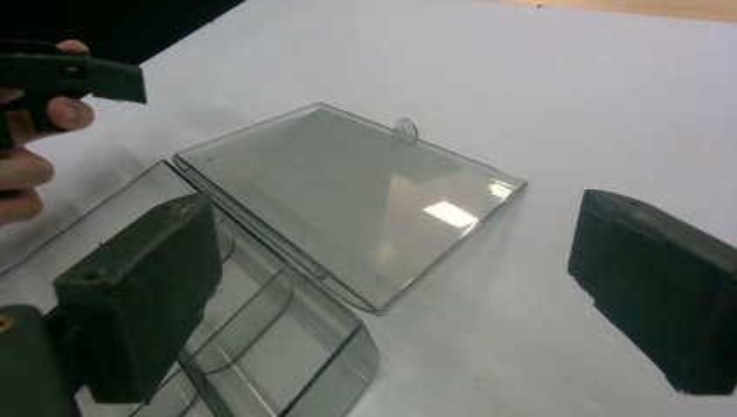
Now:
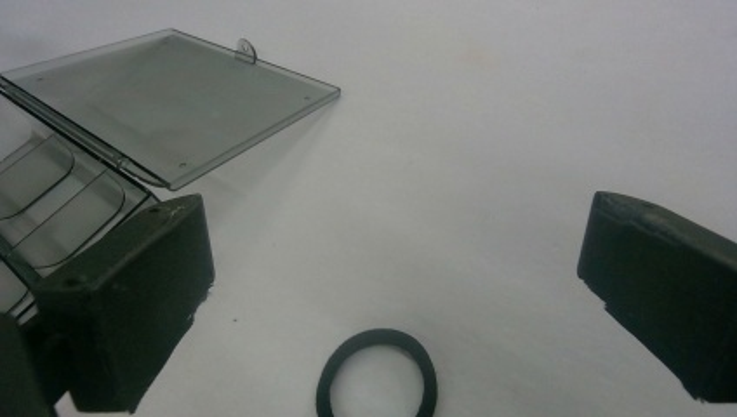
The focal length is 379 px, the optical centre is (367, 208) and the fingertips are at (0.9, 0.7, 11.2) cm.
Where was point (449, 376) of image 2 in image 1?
out of view
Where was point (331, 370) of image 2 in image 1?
out of view
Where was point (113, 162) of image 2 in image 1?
[309, 273]
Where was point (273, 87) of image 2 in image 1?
[444, 174]
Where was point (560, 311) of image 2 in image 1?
out of view
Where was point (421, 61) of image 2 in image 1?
[622, 151]
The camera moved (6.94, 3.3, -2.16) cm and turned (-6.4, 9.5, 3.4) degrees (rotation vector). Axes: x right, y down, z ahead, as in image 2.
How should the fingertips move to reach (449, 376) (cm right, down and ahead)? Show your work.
Same point in image 1: out of view, so can't triangulate
Estimated depth ≈ 14.3 cm
Right of the camera = (x - centre x) * depth / focal length = (449 - 367) * 14.3 / 379 = 3.1 cm
Down from the camera = (y - centre y) * depth / focal length = (376 - 208) * 14.3 / 379 = 6.3 cm
From the fingertips = (right, down, depth) - fingertips = (3.1, 6.3, 14.3) - (0.9, 0.7, 11.2) = (2.2, 5.6, 3.1) cm
Between the fingers? no
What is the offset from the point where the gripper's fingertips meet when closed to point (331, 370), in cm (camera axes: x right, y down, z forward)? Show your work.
Same point in image 1: out of view, so can't triangulate
Estimated depth ≈ 15.1 cm
Right of the camera = (x - centre x) * depth / focal length = (331 - 367) * 15.1 / 379 = -1.4 cm
Down from the camera = (y - centre y) * depth / focal length = (370 - 208) * 15.1 / 379 = 6.5 cm
From the fingertips = (right, down, depth) - fingertips = (-1.4, 6.5, 15.1) - (0.9, 0.7, 11.2) = (-2.3, 5.8, 3.9) cm
Between the fingers? no
